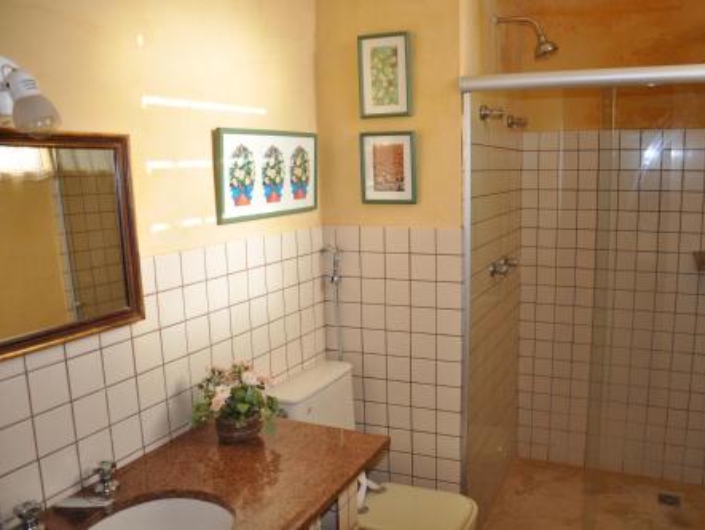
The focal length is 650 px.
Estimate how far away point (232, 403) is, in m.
2.082
